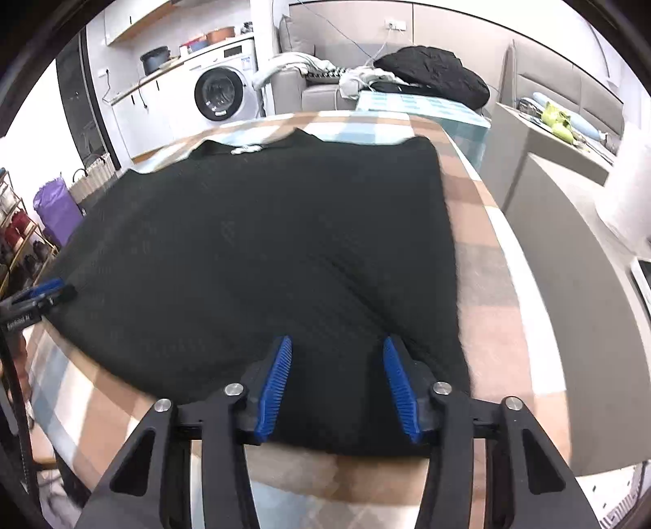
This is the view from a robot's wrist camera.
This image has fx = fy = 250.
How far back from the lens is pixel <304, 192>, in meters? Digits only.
0.215
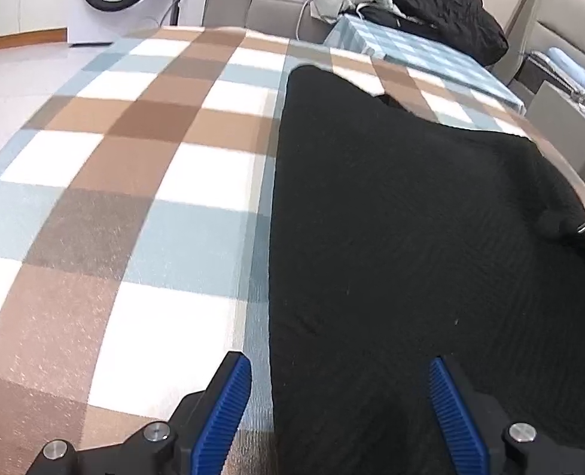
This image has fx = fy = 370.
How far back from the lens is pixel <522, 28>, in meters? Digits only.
1.914
